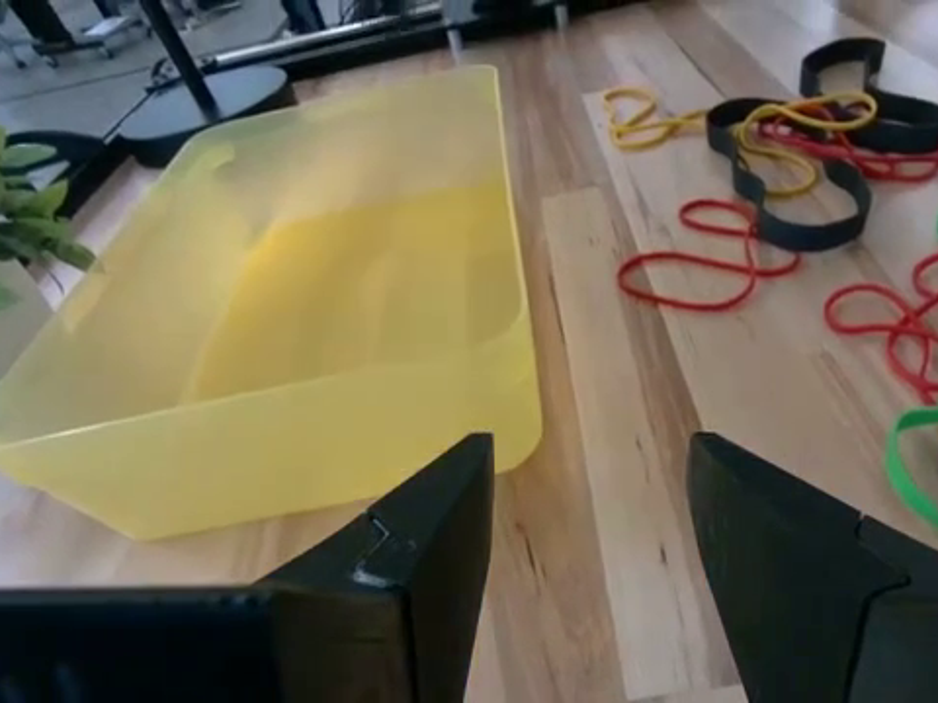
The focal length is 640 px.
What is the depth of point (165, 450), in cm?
19.8
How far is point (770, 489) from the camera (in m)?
0.082
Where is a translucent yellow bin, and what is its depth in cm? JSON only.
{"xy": [288, 342], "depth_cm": 31.3}
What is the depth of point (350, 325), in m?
0.315
